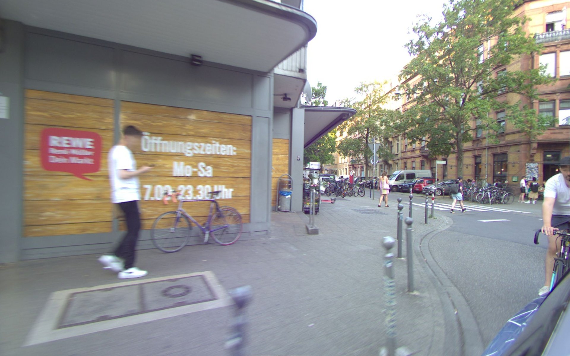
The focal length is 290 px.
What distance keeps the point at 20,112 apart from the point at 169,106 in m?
2.08

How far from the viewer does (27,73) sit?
4383 millimetres

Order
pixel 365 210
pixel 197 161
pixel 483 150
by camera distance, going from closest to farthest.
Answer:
pixel 197 161, pixel 365 210, pixel 483 150

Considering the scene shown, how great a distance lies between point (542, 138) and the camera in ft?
74.6

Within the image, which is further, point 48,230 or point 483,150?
point 483,150

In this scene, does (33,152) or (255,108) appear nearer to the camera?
(33,152)

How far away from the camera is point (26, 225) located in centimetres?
438

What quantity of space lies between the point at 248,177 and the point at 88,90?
307cm

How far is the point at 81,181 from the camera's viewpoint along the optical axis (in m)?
4.74

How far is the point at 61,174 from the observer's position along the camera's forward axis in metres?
4.61

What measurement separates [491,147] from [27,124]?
110 ft

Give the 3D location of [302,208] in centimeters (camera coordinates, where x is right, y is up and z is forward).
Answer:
(73, -110, 998)

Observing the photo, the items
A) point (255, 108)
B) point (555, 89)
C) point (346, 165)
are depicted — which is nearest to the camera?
point (255, 108)

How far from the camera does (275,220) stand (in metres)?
7.37

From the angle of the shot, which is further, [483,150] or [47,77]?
[483,150]

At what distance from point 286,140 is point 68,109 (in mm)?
6278

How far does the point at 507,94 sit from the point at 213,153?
3008cm

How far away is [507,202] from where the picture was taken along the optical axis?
18.2 m

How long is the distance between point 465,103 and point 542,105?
5.60 meters

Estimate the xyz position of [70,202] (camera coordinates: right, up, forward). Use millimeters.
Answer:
(-3340, -419, 4664)

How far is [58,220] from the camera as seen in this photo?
4.57 meters

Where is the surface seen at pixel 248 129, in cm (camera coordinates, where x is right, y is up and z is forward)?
(-67, 88, 604)

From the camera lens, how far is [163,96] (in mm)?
5261
